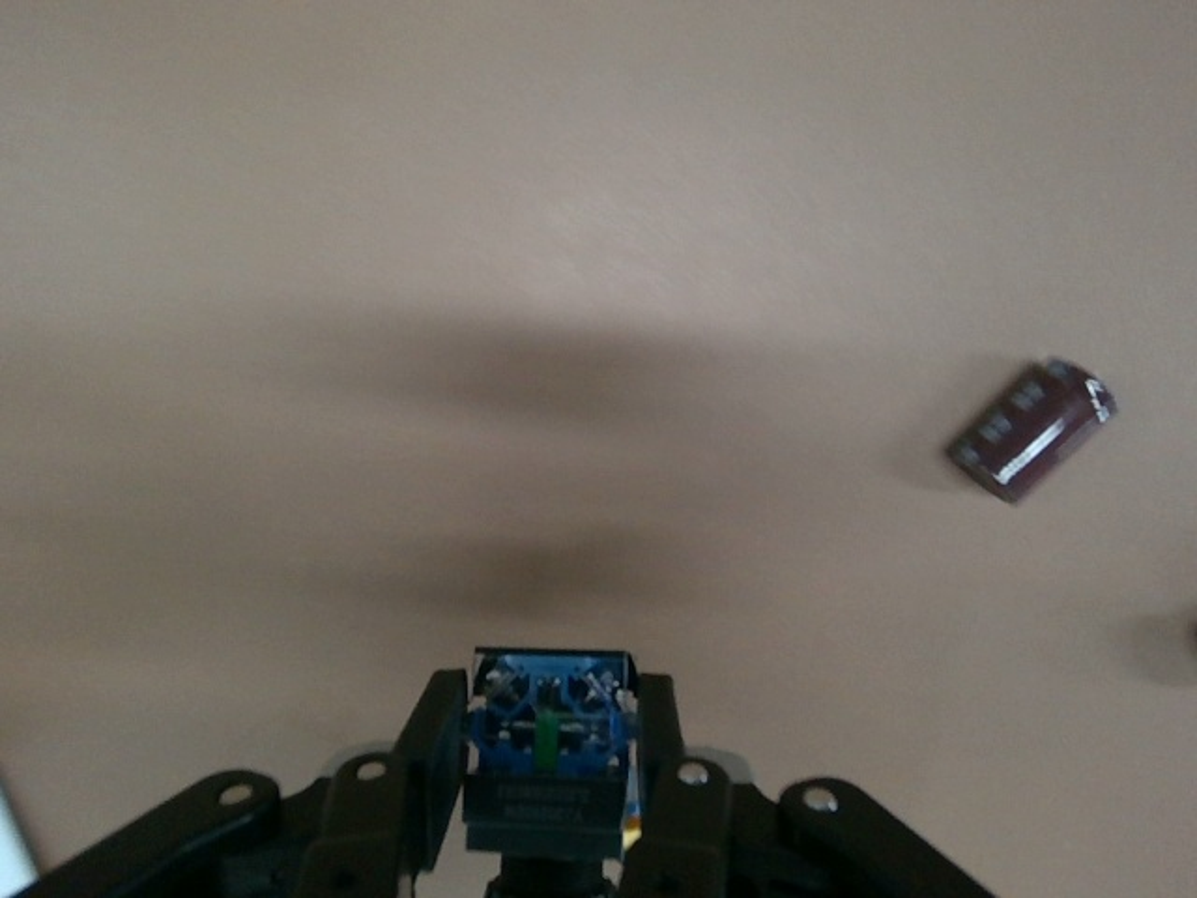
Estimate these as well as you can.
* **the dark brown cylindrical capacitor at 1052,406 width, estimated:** 3.2 cm
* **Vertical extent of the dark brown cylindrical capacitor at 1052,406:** 2.6 cm
